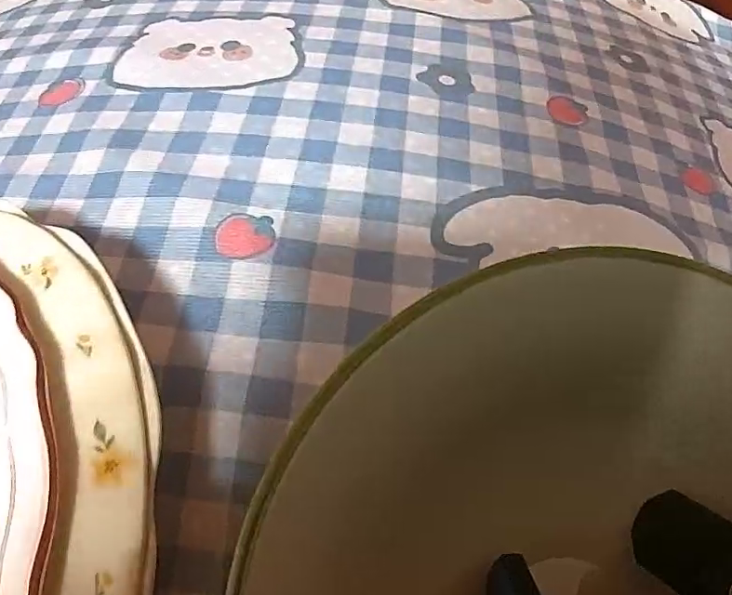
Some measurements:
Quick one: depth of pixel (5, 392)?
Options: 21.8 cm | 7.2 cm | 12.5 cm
12.5 cm
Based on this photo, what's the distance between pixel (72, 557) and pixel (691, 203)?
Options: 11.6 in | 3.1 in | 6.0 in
11.6 in
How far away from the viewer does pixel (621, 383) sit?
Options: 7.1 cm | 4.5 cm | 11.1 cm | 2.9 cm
11.1 cm
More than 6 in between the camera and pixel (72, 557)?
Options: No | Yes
No
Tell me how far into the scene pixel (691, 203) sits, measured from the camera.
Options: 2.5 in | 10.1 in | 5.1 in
10.1 in
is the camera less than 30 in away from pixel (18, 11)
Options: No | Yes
Yes
